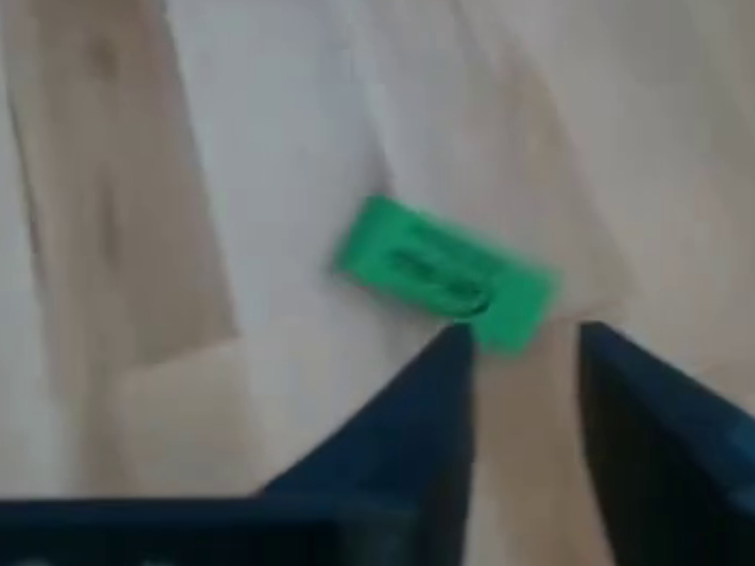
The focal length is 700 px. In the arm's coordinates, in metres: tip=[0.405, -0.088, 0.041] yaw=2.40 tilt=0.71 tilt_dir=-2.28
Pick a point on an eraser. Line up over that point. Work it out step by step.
Eraser: at (444, 274)
Where the gripper would land: (521, 390)
Gap right in the image ≈ -0.017 m
Gap up in the image ≈ 0.025 m
Image right, in the arm's axes = (cos(yaw), sin(yaw)) = (cos(2.40), sin(2.40)) = (-0.737, 0.675)
Image up, in the arm's axes = (-sin(yaw), cos(yaw)) = (-0.675, -0.737)
Move = gap right * image right + gap up * image up = -0.017 * (-0.737, 0.675) + 0.025 * (-0.675, -0.737) = (-0.004, -0.030) m
Goal = tip + move = (0.405, -0.088) + (-0.004, -0.030) = (0.401, -0.118) m
Length of the move = sqrt((-0.004)^2 + (-0.030)^2) = 0.030 m
Lined up to begin with (within 0.02 m)? 0.030 >= 0.02, so no
